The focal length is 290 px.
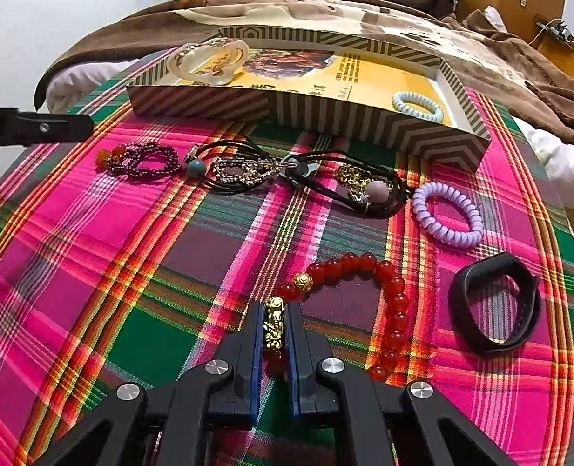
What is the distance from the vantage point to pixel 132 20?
526 mm

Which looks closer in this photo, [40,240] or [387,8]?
[40,240]

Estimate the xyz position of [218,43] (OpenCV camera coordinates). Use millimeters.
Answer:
(-69, -200, 247)

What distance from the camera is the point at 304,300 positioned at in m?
0.133

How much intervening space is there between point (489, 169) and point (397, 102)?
10.8 cm

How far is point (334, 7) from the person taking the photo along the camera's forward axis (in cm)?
75.2

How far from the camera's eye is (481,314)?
0.417 feet

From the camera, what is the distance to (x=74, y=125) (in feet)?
0.432

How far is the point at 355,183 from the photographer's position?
0.588 ft

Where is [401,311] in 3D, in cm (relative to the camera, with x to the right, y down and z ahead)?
(5.6, 3.7, 12.7)

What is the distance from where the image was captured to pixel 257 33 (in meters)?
0.350

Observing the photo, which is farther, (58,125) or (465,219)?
(465,219)

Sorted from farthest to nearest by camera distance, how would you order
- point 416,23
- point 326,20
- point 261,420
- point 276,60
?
point 416,23 → point 326,20 → point 276,60 → point 261,420

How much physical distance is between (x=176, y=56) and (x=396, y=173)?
233 millimetres

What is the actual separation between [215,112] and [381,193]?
0.153 meters

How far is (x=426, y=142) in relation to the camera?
0.193 meters

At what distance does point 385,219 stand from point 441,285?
5.1 centimetres

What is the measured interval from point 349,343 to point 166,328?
8.5 centimetres

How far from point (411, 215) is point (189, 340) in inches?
5.68

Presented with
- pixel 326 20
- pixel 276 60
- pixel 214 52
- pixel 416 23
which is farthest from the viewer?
pixel 416 23

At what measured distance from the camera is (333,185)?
18.2cm

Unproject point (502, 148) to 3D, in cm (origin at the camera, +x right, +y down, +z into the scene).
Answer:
(23.0, -9.1, 23.2)

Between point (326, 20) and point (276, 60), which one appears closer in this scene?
point (276, 60)
